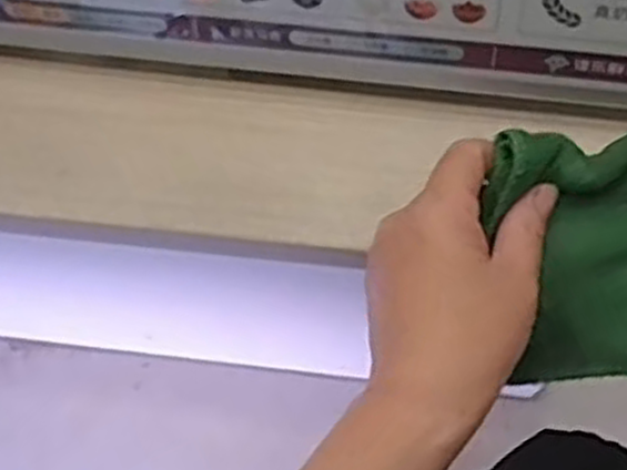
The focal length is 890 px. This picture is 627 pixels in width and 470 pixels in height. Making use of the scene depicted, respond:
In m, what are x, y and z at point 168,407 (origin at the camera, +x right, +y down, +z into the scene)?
(-0.197, 0.234, 1.237)

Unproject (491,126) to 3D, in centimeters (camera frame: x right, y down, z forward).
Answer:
(8.7, -5.3, 43.1)

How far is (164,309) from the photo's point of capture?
4.155 feet

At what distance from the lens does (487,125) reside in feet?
1.41

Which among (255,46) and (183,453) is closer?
(255,46)

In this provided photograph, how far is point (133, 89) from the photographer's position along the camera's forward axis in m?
0.45

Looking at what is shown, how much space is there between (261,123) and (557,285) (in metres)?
0.16

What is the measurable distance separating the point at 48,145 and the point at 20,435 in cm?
92.2

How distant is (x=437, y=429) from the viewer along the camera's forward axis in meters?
0.32

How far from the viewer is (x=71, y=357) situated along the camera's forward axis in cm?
127.9

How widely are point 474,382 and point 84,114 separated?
0.24 metres

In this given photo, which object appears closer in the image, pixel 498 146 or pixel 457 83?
pixel 498 146

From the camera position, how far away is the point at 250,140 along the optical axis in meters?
0.44

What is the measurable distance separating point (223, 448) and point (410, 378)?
92.3 cm

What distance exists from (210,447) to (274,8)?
90.4cm

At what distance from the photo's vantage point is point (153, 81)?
1.462 feet

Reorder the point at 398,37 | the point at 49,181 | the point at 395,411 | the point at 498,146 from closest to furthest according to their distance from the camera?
the point at 395,411 < the point at 498,146 < the point at 398,37 < the point at 49,181

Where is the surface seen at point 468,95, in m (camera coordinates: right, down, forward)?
(0.075, -0.067, 0.422)

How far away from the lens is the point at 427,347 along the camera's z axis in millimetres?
331

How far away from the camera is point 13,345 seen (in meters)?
1.29

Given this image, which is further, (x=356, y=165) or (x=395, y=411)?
(x=356, y=165)

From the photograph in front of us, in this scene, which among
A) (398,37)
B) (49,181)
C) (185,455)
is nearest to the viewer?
(398,37)

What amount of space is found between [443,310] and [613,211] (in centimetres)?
9.4
